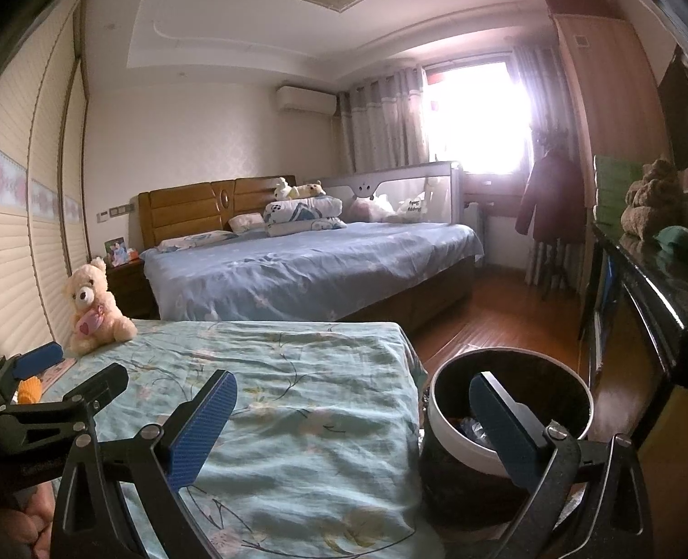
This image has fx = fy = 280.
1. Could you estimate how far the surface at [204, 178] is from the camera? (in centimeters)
Depth: 246.5 cm.
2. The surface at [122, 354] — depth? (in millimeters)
Its depth is about 443 mm.
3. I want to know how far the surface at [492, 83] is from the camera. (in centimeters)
Maybe 196.8 cm.
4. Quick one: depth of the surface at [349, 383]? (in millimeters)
Approximately 354 mm.
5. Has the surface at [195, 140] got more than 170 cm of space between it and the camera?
Yes.
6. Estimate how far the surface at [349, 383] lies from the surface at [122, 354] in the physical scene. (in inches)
About 19.3 in.
